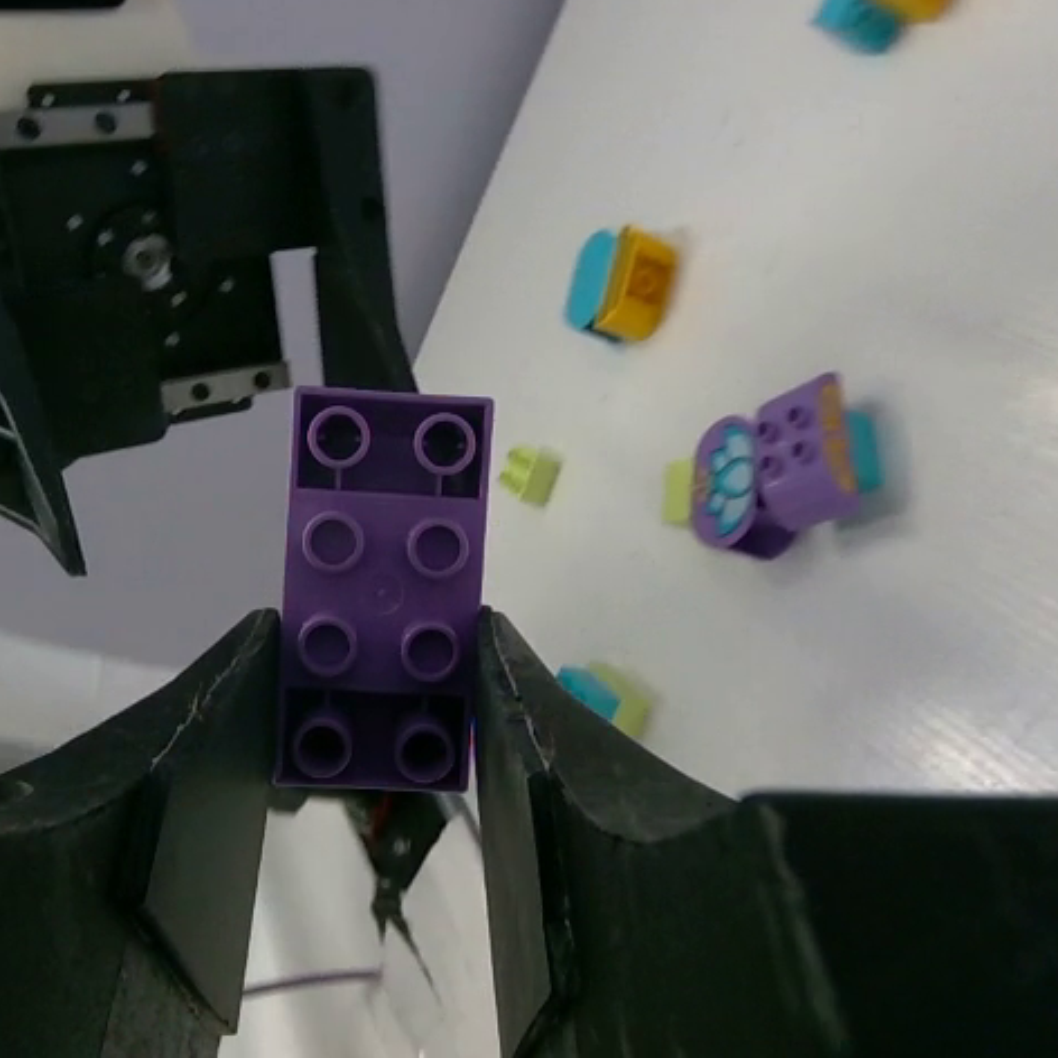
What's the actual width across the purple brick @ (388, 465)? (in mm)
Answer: Maybe 30 mm.
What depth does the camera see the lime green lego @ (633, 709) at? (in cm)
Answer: It's roughly 45.6 cm from the lens.
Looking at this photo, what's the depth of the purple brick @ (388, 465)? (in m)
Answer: 0.139 m, roughly.
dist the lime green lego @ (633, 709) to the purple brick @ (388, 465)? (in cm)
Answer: Around 35.6 cm.
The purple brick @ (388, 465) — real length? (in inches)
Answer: Around 2.4 in, longest side.
